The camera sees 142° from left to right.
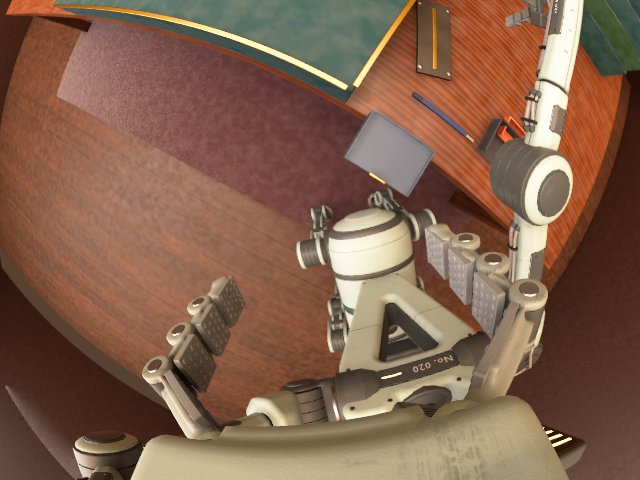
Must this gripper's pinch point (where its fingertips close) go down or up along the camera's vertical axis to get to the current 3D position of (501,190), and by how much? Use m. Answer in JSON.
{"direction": "up", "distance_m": 0.072}

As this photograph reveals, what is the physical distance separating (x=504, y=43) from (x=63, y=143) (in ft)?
8.469

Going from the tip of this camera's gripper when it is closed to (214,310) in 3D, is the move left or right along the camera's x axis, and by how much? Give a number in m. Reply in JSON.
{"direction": "left", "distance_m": 0.060}

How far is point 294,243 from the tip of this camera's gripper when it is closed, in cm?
129.3

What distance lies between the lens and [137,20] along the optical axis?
0.374 m

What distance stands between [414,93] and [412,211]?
0.922 meters

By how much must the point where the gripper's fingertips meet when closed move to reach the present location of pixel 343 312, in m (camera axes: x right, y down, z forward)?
(0.092, 0.286, 0.898)

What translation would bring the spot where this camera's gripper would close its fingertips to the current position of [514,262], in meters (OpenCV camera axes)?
(0.255, 0.013, 0.129)

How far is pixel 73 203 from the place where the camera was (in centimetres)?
133.3

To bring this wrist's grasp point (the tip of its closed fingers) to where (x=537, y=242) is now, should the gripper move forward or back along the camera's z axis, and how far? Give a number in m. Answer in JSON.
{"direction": "forward", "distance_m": 0.086}

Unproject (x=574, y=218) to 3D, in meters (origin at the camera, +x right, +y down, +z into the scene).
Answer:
(0.903, -0.076, 0.597)

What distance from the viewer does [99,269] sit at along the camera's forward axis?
1.518 metres

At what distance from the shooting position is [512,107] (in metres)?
0.497

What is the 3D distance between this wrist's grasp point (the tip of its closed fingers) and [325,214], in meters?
0.984

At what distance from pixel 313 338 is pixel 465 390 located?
1437 mm

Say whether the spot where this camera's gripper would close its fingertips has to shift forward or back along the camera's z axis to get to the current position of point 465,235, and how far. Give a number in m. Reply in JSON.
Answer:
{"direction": "back", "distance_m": 0.036}

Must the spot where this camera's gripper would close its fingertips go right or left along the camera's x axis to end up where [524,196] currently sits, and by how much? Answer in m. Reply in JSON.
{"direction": "right", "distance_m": 0.196}

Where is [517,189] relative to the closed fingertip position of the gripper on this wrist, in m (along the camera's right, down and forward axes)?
(0.191, -0.067, 0.053)

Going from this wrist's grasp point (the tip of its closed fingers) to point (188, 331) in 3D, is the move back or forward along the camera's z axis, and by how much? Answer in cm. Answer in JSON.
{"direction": "back", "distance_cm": 4.6}

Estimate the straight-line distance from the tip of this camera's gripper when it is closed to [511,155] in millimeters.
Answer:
234
